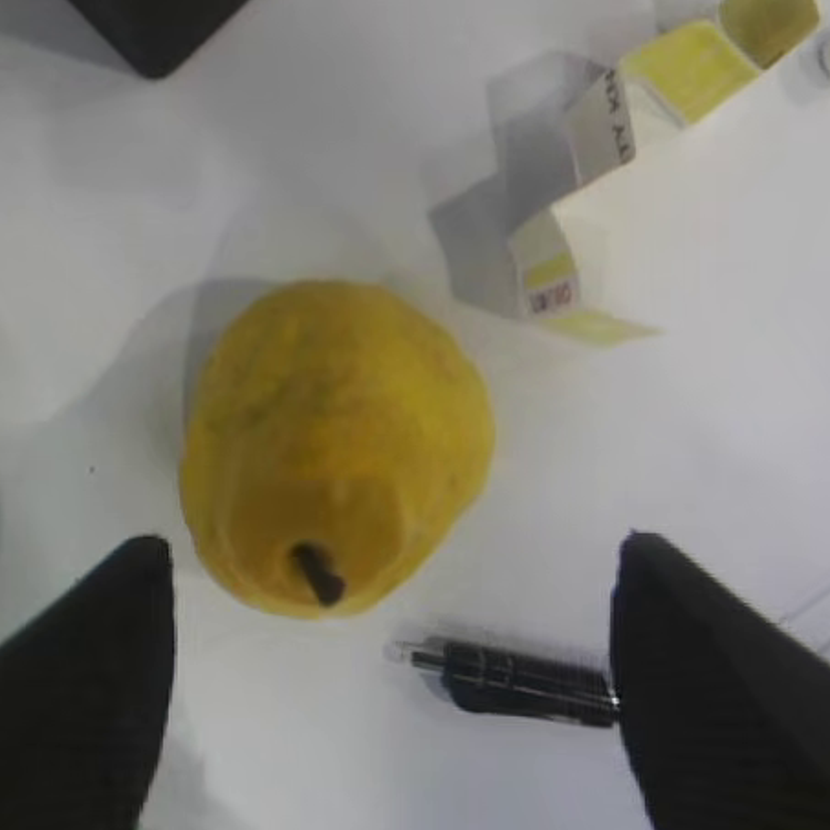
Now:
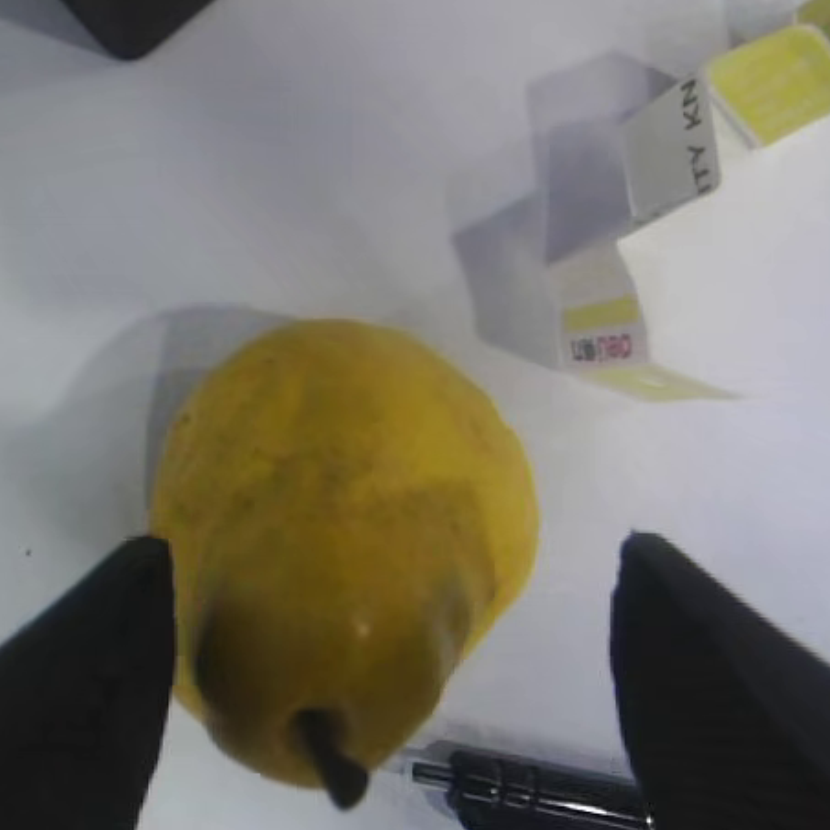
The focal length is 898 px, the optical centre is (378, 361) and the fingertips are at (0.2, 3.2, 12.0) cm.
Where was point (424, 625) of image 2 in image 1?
[392, 496]
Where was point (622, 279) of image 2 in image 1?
[558, 237]
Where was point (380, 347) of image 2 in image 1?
[359, 297]
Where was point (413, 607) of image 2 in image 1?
[381, 480]
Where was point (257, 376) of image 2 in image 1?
[264, 321]
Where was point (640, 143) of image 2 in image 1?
[580, 127]
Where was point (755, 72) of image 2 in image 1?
[672, 62]
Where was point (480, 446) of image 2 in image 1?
[442, 371]
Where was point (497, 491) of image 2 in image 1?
[455, 405]
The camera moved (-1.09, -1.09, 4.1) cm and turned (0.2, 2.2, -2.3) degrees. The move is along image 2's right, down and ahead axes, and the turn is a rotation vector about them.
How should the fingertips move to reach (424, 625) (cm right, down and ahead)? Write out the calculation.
In image 1: (392, 496)
Lens distortion: small
Corrected for the turn = (392, 496) rotated by (-0.2, -2.2, 2.3) degrees = (352, 499)
Disparity in y = 499 - 625 = -126 px
Pixels from centre = 499 - 361 = 138 px
Depth = (focal length * move down - pixels from centre * move ahead) / disparity = (898 * (-1.09) - 138 * 4.1) / (-126) = (-978.82 - 565.8) / (-126) = -1544.62 / (-126) = 12.3 cm
Right of the camera = (x - centre x) * depth / focal length = (424 - 378) * 12.3 / 898 = 0.6 cm
Down from the camera = (y - centre y) * depth / focal length = (625 - 361) * 12.3 / 898 = 3.6 cm
From the fingertips = (right, down, depth) - fingertips = (0.6, 3.6, 12.3) - (0.2, 3.2, 12.0) = (0.4, 0.4, 0.3) cm
Between the fingers? yes
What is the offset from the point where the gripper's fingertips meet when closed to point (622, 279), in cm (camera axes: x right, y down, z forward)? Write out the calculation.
In image 1: (558, 237)
Lens distortion: small
Corrected for the turn = (558, 237) rotated by (-0.2, -2.2, 2.3) degrees = (527, 248)
Disparity in x = 527 - 622 = -95 px
Pixels from centre = 527 - 378 = 149 px
Depth = (focal length * move right - pixels from centre * move ahead) / disparity = (898 * (-1.09) - 149 * 4.1) / (-95) = (-978.82 - 610.9) / (-95) = -1589.72 / (-95) = 16.7 cm
Right of the camera = (x - centre x) * depth / focal length = (622 - 378) * 16.7 / 898 = 4.5 cm
Down from the camera = (y - centre y) * depth / focal length = (279 - 361) * 16.7 / 898 = -1.5 cm
From the fingertips = (right, down, depth) - fingertips = (4.5, -1.5, 16.7) - (0.2, 3.2, 12.0) = (4.3, -4.7, 4.7) cm
Between the fingers? no
